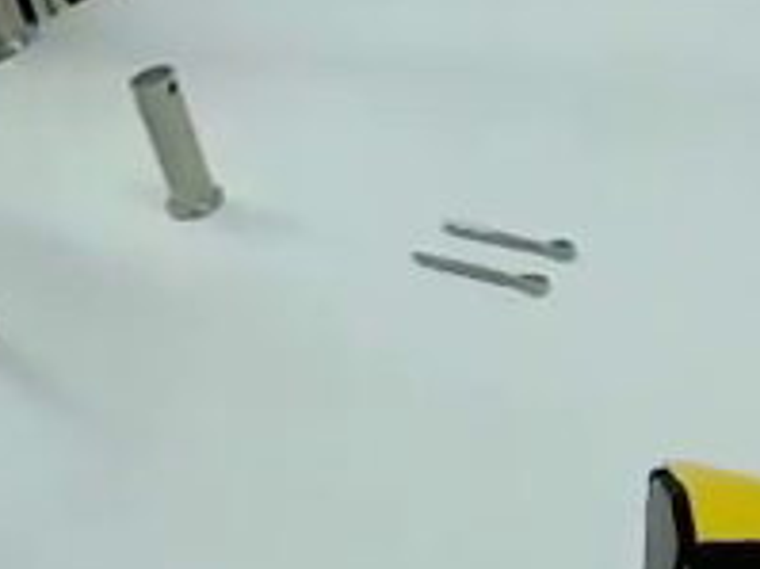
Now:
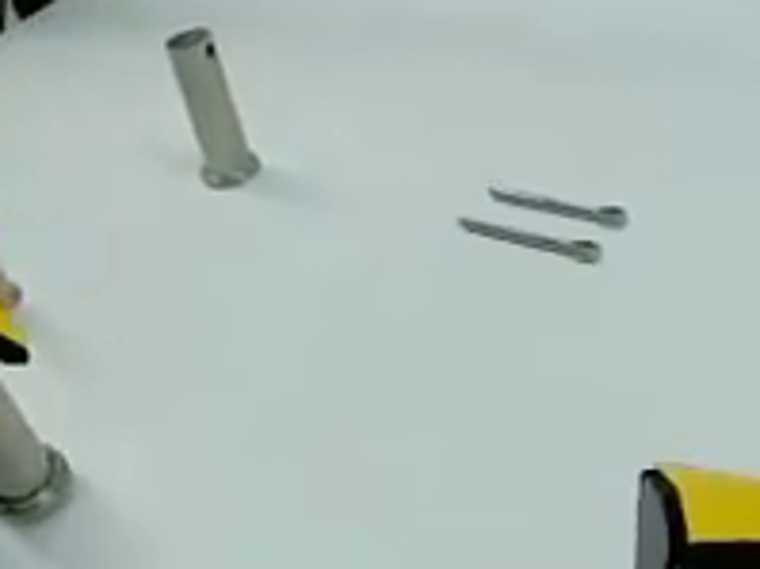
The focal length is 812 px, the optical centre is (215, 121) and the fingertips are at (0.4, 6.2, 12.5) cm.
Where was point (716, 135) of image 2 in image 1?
[674, 164]
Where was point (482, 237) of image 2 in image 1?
[436, 270]
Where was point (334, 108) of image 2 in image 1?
[299, 138]
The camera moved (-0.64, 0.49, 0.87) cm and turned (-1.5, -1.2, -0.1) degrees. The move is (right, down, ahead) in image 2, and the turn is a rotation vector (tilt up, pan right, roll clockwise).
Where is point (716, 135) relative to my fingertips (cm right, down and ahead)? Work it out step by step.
In image 1: (674, 164)
Lens distortion: too large to triangulate
Estimated depth ≈ 26.7 cm
Right of the camera ≈ 19.1 cm
Down from the camera ≈ 0.5 cm
From the fingertips = (right, down, depth) - fingertips = (19.1, 0.5, 26.7) - (0.4, 6.2, 12.5) = (18.7, -5.7, 14.2) cm
Between the fingers? no
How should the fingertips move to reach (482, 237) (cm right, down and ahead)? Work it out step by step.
In image 1: (436, 270)
Lens distortion: too large to triangulate
Estimated depth ≈ 26.4 cm
Right of the camera ≈ 9.1 cm
Down from the camera ≈ 3.9 cm
From the fingertips = (right, down, depth) - fingertips = (9.1, 3.9, 26.4) - (0.4, 6.2, 12.5) = (8.7, -2.3, 13.9) cm
Between the fingers? no
